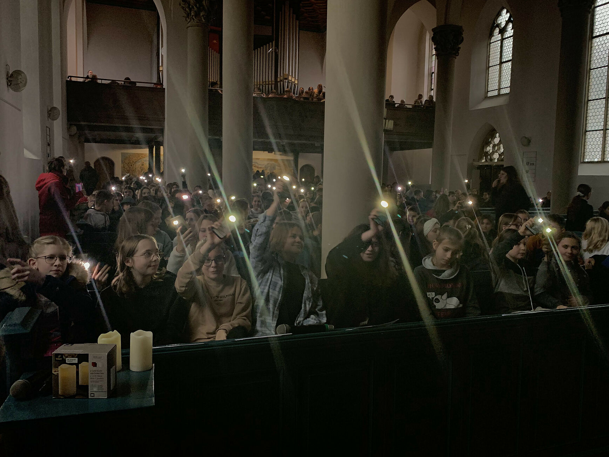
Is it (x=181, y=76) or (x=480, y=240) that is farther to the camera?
(x=181, y=76)

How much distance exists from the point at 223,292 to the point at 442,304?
1.54m

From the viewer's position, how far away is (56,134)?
42.0 ft

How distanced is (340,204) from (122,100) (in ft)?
41.2

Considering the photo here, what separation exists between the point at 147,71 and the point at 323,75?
8433mm

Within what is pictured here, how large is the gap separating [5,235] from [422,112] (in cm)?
1641

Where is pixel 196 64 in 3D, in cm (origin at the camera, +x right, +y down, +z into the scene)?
(-241, -365, 1171)

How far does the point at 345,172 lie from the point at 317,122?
497 inches

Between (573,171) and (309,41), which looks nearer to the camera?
(573,171)

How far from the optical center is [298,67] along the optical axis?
80.3 feet

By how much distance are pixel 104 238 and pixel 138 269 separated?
3.32m

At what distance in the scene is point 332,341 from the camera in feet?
8.96

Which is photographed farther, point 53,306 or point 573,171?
point 573,171

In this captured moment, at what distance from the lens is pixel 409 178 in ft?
81.1

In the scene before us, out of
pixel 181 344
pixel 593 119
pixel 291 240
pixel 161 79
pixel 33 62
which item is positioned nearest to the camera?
pixel 181 344

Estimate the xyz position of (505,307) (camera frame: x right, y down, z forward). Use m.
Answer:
(1.57, 0.62, 4.10)

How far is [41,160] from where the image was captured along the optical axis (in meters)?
9.66

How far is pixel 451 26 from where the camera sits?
15698 mm

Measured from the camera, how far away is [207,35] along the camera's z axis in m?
12.4

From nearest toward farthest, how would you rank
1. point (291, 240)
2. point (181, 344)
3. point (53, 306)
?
point (181, 344)
point (53, 306)
point (291, 240)

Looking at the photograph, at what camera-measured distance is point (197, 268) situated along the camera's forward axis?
3436mm

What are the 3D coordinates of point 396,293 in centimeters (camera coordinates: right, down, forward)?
(64, 45, 362)

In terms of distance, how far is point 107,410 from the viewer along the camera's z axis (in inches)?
71.4
